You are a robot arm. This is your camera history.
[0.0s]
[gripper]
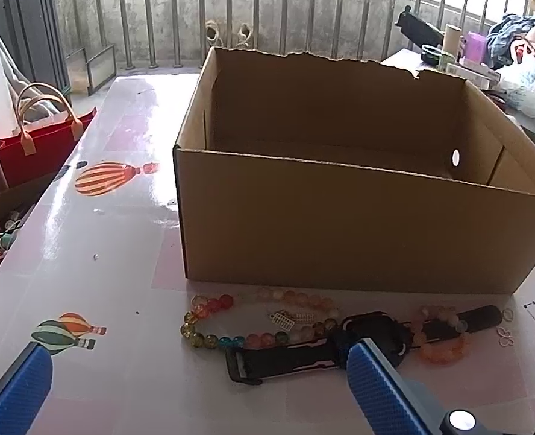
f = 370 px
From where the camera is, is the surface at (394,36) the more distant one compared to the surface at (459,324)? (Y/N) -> Y
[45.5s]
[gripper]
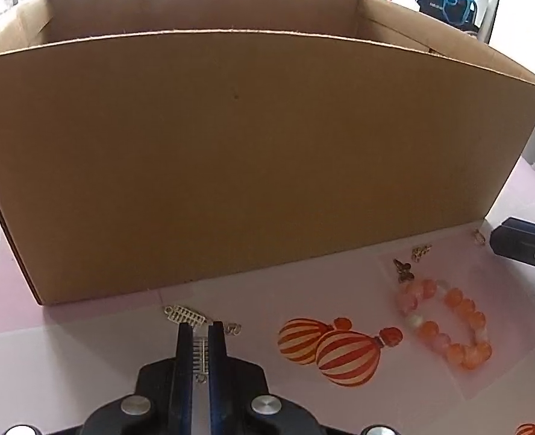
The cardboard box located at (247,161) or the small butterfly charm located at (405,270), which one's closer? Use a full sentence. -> Out of the small butterfly charm located at (405,270) and the cardboard box located at (247,161), closest to the camera is the cardboard box.
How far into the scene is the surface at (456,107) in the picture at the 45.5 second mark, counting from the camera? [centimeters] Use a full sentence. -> From where the picture was taken, the surface at (456,107) in the picture at the 45.5 second mark is about 15.0 centimetres away.
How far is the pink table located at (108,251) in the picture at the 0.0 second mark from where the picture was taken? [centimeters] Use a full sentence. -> Looking through the camera, the pink table located at (108,251) in the picture at the 0.0 second mark is about 28.5 centimetres away.
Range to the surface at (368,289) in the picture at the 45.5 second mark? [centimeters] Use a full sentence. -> The camera sees the surface at (368,289) in the picture at the 45.5 second mark at a depth of 18.3 centimetres.
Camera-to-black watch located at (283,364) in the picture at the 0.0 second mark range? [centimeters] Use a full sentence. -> Looking through the camera, the black watch located at (283,364) in the picture at the 0.0 second mark is about 22.4 centimetres away.
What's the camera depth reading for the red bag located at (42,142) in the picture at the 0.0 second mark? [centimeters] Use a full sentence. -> By my estimate, the red bag located at (42,142) in the picture at the 0.0 second mark is 87.5 centimetres from the camera.
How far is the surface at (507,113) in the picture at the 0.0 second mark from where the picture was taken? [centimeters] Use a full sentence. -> From the lens, the surface at (507,113) in the picture at the 0.0 second mark is about 87.6 centimetres away.
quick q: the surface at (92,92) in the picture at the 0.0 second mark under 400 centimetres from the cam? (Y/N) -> Y
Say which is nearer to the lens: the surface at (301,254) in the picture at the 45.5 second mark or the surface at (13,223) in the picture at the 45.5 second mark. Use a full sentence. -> Weighing the surface at (301,254) in the picture at the 45.5 second mark against the surface at (13,223) in the picture at the 45.5 second mark for camera distance, the nearer is the surface at (13,223) in the picture at the 45.5 second mark.
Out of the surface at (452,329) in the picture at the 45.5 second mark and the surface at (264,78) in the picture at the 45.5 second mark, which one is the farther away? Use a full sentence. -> For the surface at (452,329) in the picture at the 45.5 second mark versus the surface at (264,78) in the picture at the 45.5 second mark, the deeper object is the surface at (452,329) in the picture at the 45.5 second mark.
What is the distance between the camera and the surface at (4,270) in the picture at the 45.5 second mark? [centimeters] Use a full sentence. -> In camera coordinates, the surface at (4,270) in the picture at the 45.5 second mark has a depth of 15.2 centimetres.
